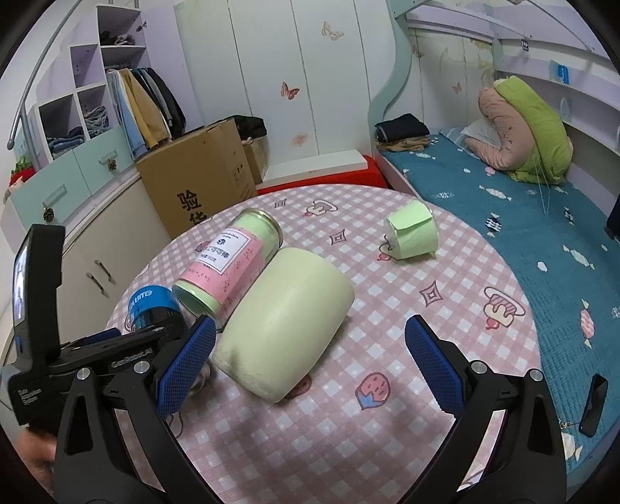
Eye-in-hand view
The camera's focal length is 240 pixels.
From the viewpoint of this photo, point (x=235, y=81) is 122.2 cm away.
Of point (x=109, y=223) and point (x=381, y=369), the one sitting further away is point (x=109, y=223).
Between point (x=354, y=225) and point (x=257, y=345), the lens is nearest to point (x=257, y=345).
